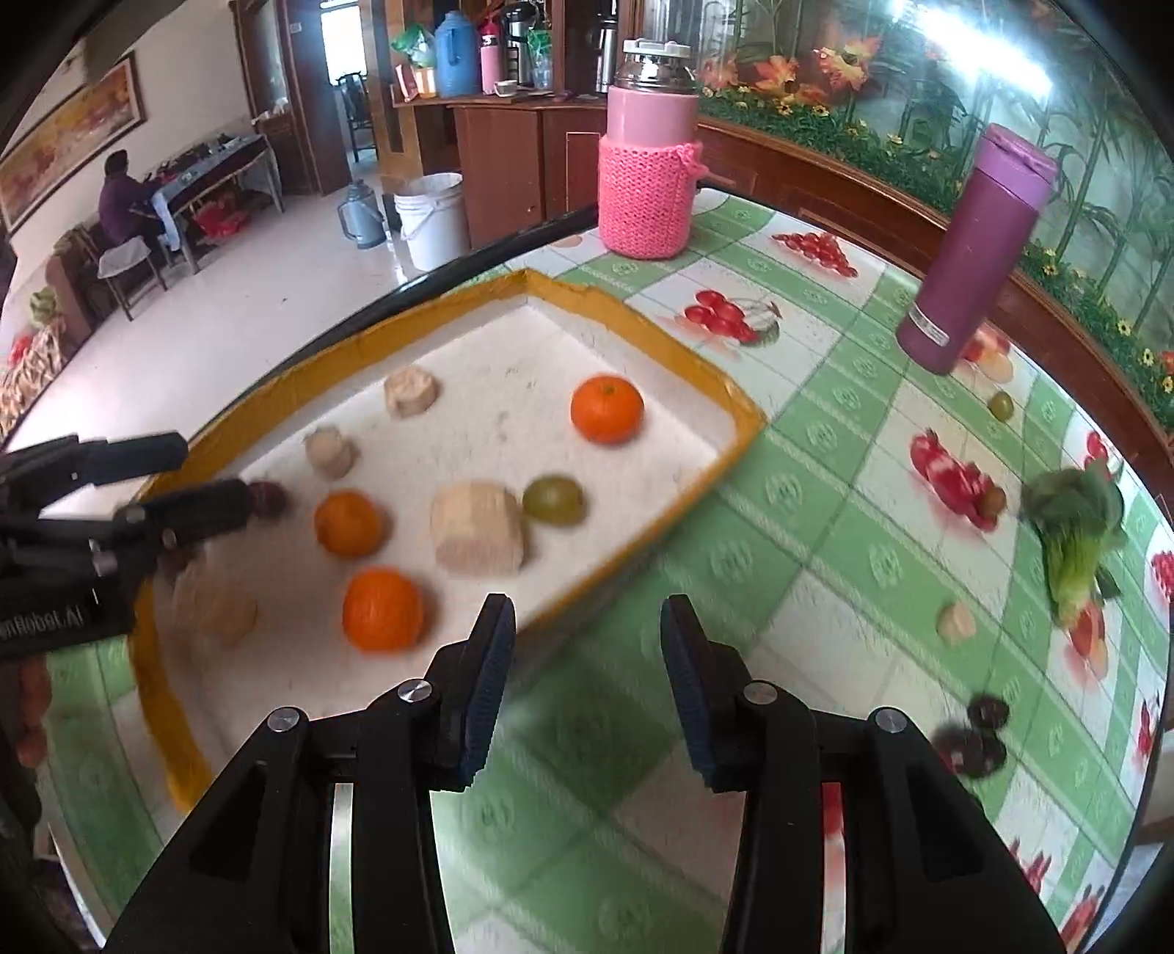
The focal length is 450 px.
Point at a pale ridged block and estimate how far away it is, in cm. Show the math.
Pixel: (478, 529)
Opposite edges: (429, 530), (525, 528)
Span in the image = sqrt((525 - 429)^2 + (530 - 528)^2) = 96 px
Actual span: about 3.8 cm
Distance = focal length * actual span / span in the image = 450 * 3.8 / 96 = 17.8 cm
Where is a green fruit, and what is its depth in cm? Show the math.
Pixel: (555, 500)
Opposite edges: (555, 473), (555, 527)
Span in the image = 527 - 473 = 54 px
Actual span: about 2.3 cm
Distance = focal length * actual span / span in the image = 450 * 2.3 / 54 = 19.2 cm
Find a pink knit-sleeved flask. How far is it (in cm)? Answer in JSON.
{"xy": [646, 147], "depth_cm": 24.9}
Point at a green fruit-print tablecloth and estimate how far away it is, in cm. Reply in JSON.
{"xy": [808, 514], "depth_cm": 20.6}
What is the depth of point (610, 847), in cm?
12.9
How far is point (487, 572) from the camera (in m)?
0.18
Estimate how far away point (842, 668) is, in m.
0.16
